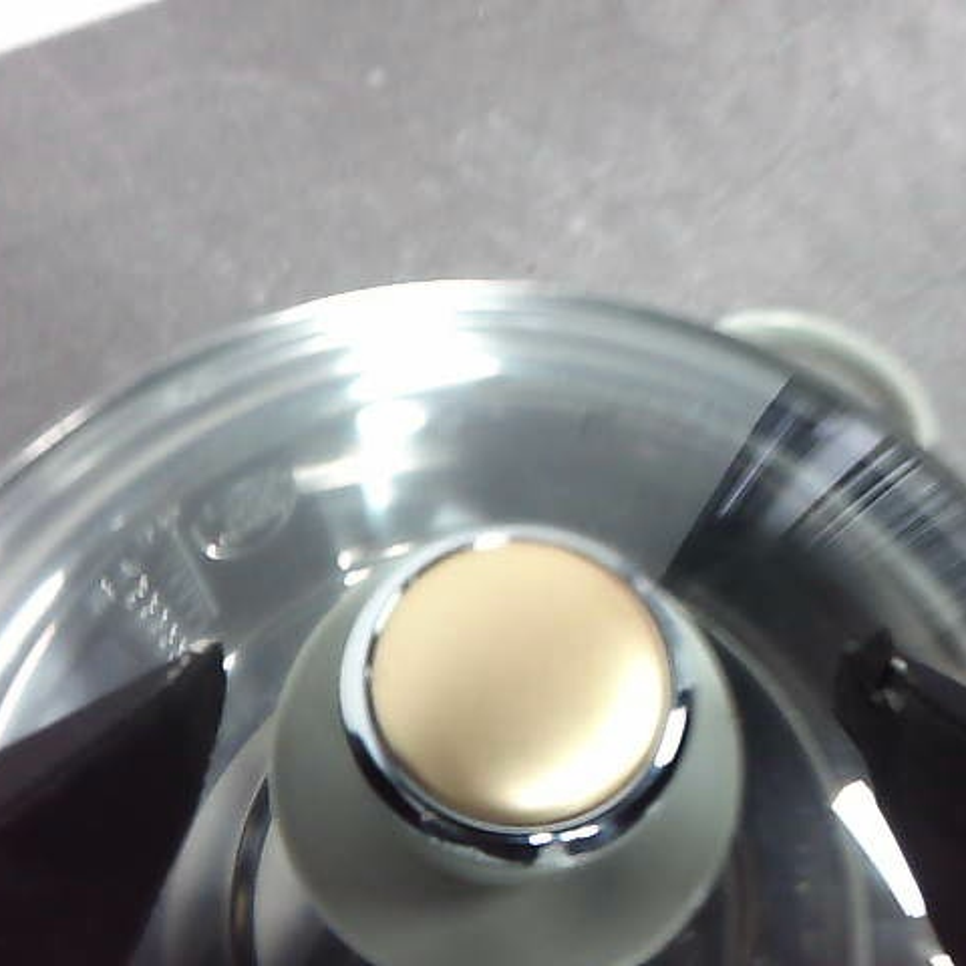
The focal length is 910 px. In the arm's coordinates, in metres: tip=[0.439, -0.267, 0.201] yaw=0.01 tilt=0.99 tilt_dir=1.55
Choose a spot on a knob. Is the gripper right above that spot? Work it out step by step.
Knob: pixel (518, 691)
Going straight down, the gripper lands at: (535, 668)
Offset right in the image ≈ -0.003 m
Offset up in the image ≈ -0.007 m
Image right, in the arm's axes = (cos(yaw), sin(yaw)) = (cos(0.01), sin(0.01)) = (1.000, 0.010)
Image up, in the arm's axes = (-sin(yaw), cos(yaw)) = (-0.010, 1.000)
Move = offset right * image right + offset up * image up = -0.003 * (1.000, 0.010) + (-0.007) * (-0.010, 1.000) = (-0.003, -0.007) m
Goal = tip + move = (0.439, -0.267) + (-0.003, -0.007) = (0.436, -0.274) m
Length of the move = sqrt((-0.003)^2 + (-0.007)^2) = 0.008 m
Lined up (within 0.02 m)? 0.008 < 0.02, so yes
